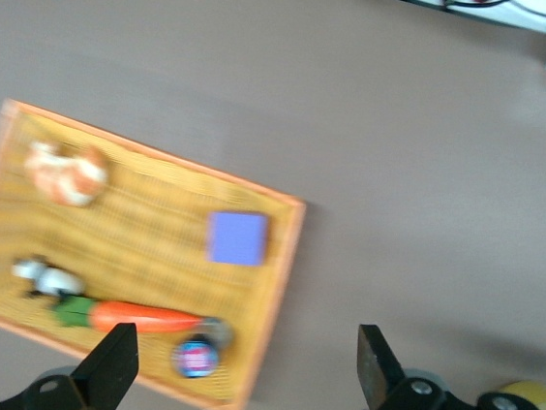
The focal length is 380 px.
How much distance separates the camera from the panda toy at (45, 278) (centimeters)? Roughly 50.4 cm
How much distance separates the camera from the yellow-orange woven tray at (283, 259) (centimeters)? Roughly 44.4 cm
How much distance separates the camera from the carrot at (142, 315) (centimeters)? Roughly 49.8 cm
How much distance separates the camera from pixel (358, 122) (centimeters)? Roughly 50.3 cm
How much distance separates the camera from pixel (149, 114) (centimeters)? Roughly 52.0 cm
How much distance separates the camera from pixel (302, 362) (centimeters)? Roughly 51.6 cm
